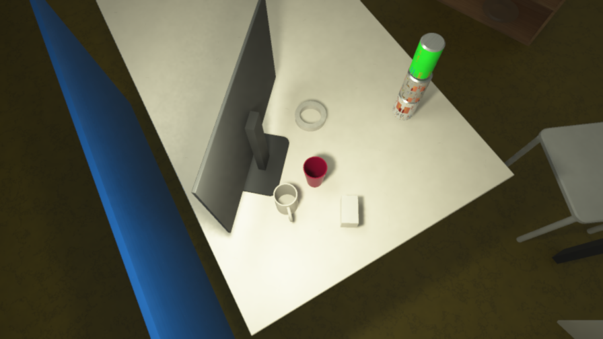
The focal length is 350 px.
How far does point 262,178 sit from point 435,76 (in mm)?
1616

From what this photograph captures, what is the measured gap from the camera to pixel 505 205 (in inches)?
75.58

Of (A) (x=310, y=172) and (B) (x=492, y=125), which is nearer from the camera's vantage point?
(A) (x=310, y=172)

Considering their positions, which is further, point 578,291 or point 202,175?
point 578,291

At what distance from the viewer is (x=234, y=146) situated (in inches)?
34.02

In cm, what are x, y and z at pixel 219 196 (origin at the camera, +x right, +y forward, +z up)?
(-19.1, 82.1, -6.4)

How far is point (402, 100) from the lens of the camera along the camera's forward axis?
1.149 m

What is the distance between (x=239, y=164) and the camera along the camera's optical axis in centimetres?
94.1

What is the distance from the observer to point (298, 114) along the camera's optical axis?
1.232 m

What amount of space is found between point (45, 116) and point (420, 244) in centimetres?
237.4

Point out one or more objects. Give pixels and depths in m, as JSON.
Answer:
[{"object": "monitor", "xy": [243, 132], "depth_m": 0.917}, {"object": "can", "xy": [427, 55], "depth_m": 0.950}, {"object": "box", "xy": [348, 211], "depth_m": 1.057}]

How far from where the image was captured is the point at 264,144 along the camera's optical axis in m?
1.078

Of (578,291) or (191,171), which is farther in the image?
(578,291)

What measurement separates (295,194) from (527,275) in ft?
4.673

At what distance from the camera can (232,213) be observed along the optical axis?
3.140ft

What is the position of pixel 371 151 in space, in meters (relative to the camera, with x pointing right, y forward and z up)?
(0.237, 1.197, 0.063)

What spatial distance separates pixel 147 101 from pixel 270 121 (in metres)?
0.468

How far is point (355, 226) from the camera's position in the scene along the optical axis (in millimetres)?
1076
